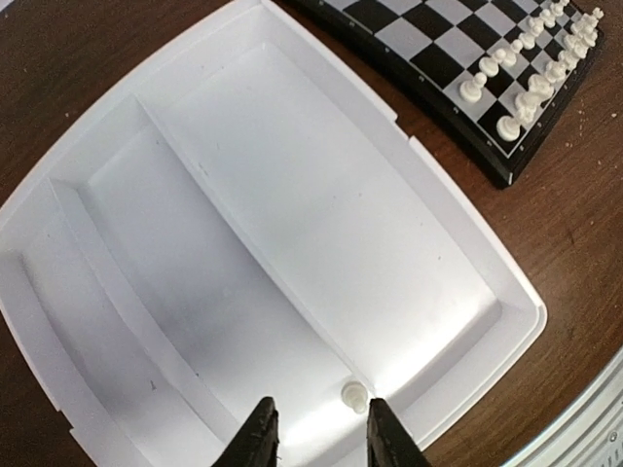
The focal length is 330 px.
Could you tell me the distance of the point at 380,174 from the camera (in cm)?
19.9

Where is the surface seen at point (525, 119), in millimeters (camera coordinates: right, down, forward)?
(149, -91, 195)

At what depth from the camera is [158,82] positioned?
0.175 meters

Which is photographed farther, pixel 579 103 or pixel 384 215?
pixel 579 103

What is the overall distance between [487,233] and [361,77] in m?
0.137

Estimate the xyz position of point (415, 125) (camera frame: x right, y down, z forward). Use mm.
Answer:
(65, -81, 208)

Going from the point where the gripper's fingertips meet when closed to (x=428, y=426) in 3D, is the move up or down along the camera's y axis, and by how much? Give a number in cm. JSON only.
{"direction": "down", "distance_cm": 4.6}

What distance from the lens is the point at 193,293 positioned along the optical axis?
7.34 inches

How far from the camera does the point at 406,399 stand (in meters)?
0.184

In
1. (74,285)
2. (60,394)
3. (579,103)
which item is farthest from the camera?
(579,103)

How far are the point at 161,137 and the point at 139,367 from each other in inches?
6.01

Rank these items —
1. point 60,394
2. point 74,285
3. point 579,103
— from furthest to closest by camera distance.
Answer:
point 579,103, point 74,285, point 60,394

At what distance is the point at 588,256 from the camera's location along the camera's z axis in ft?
0.669

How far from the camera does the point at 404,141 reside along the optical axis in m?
0.167

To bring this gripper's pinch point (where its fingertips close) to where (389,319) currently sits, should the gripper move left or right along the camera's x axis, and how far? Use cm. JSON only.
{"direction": "right", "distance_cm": 4.1}

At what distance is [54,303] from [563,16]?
524mm

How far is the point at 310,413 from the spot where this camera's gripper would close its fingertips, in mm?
102

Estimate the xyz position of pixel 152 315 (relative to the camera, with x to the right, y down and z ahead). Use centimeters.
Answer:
(-10.5, 4.5, 18.3)

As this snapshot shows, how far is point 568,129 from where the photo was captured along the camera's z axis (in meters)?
0.216

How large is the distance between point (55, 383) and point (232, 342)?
12.3cm

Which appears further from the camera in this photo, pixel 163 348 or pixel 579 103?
pixel 579 103

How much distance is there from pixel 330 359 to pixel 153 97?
20.2 centimetres

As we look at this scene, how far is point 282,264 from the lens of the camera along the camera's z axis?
191mm

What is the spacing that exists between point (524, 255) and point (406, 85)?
0.473 ft

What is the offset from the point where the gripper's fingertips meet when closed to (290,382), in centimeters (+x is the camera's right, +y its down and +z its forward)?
(-1.9, 3.0, 9.0)

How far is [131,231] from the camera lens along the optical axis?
189 mm
